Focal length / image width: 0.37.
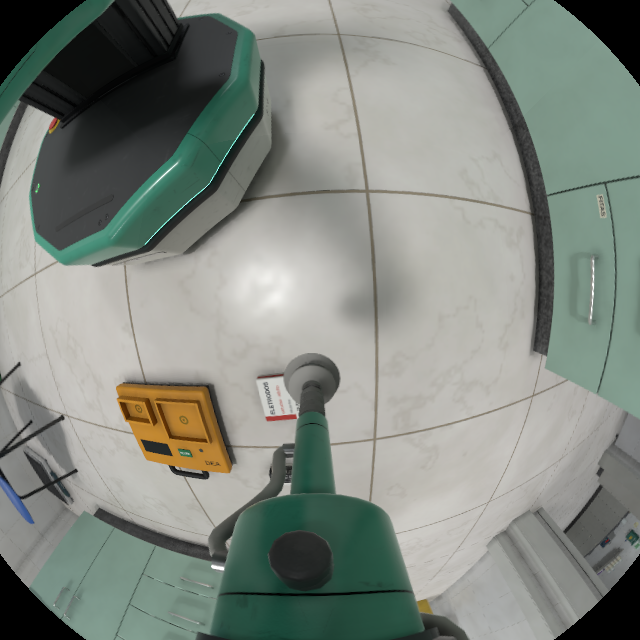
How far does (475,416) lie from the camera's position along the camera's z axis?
0.563 metres

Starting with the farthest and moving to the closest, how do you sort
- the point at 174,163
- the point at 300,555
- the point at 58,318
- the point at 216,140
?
the point at 58,318 → the point at 216,140 → the point at 174,163 → the point at 300,555

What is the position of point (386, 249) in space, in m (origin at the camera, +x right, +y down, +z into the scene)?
(0.138, -0.147, 0.469)

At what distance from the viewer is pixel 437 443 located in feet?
1.874

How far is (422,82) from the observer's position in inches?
14.89

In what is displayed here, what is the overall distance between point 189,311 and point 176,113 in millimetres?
399

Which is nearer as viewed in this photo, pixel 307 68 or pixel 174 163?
pixel 174 163

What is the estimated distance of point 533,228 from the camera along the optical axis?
1.516 feet

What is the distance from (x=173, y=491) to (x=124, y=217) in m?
0.891

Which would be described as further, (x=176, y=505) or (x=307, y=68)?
(x=176, y=505)

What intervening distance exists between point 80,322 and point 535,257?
4.518 feet

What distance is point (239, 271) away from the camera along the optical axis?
468 mm

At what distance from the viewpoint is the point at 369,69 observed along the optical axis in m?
0.371

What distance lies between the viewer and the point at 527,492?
0.712 m

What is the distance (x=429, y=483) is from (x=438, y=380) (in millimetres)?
408

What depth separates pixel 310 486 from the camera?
7.1 centimetres

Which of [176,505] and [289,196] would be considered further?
[176,505]

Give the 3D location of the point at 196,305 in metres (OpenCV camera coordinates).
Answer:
(-0.272, -0.032, 0.478)

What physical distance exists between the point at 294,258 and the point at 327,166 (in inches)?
8.42

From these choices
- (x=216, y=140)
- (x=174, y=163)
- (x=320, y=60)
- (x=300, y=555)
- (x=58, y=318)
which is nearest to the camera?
(x=300, y=555)

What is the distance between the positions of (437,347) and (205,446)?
24.29 inches

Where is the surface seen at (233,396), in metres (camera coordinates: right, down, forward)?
(-0.205, 0.181, 0.520)

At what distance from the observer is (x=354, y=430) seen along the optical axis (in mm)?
548
